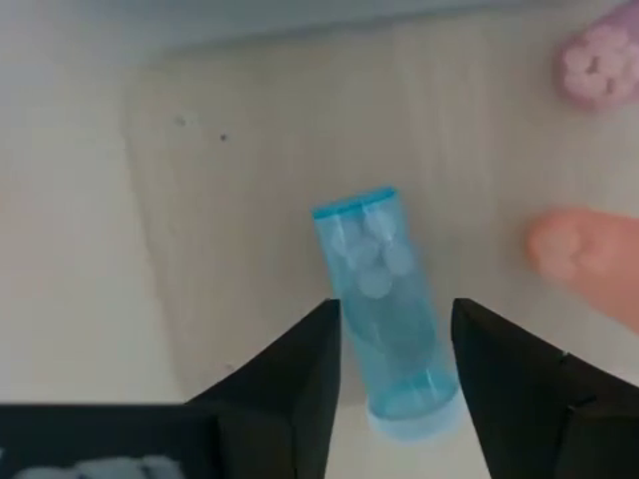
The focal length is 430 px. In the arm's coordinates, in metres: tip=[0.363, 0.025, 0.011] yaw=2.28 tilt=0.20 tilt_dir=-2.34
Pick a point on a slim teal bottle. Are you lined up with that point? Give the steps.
Slim teal bottle: pixel (378, 306)
Going straight down, the gripper lands at: (392, 304)
Offset right in the image ≈ -0.003 m
Offset up in the image ≈ -0.001 m
Image right, in the arm's axes = (cos(yaw), sin(yaw)) = (cos(2.28), sin(2.28)) = (-0.651, 0.759)
Image up, in the arm's axes = (-sin(yaw), cos(yaw)) = (-0.759, -0.651)
Move = offset right * image right + offset up * image up = -0.003 * (-0.651, 0.759) + (-0.001) * (-0.759, -0.651) = (0.003, -0.002) m
Goal = tip + move = (0.363, 0.025) + (0.003, -0.002) = (0.366, 0.023) m
Distance to move = sqrt(0.003^2 + (-0.002)^2) = 0.004 m
Lined up (within 0.02 m)? 0.004 < 0.02, so yes
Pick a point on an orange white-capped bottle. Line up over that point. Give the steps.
Orange white-capped bottle: pixel (618, 272)
Going straight down, the gripper lands at: (392, 304)
Offset right in the image ≈ 0.041 m
Offset up in the image ≈ 0.017 m
Image right, in the arm's axes = (cos(yaw), sin(yaw)) = (cos(2.28), sin(2.28)) = (-0.651, 0.759)
Image up, in the arm's axes = (-sin(yaw), cos(yaw)) = (-0.759, -0.651)
Move = offset right * image right + offset up * image up = 0.041 * (-0.651, 0.759) + 0.017 * (-0.759, -0.651) = (-0.040, 0.020) m
Goal = tip + move = (0.363, 0.025) + (-0.040, 0.020) = (0.323, 0.045) m
Distance to move = sqrt((-0.040)^2 + 0.020^2) = 0.045 m
Lined up to begin with (within 0.02 m)? 0.045 >= 0.02, so no
